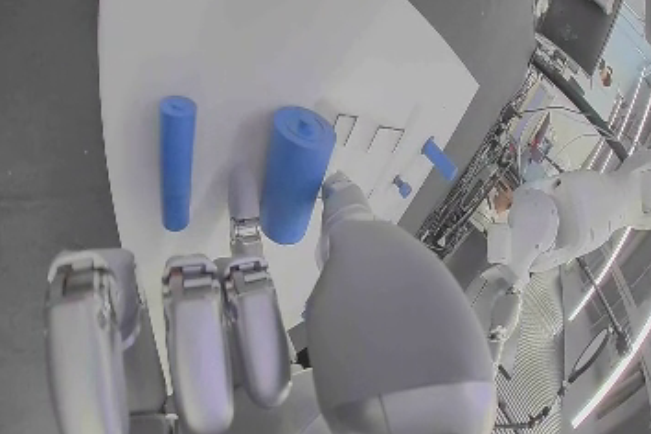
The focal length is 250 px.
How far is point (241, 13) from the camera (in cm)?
8.3
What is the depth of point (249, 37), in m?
0.091
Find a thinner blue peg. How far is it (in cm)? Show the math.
Pixel: (175, 160)
Endpoints: (178, 96), (178, 230)
Size in the image = 230 - 96 = 134 px
True size ≈ 5.1 cm
Depth = focal length · true size / size in the image = 250 · 5.1 / 134 = 9.5 cm
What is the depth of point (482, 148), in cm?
56.3
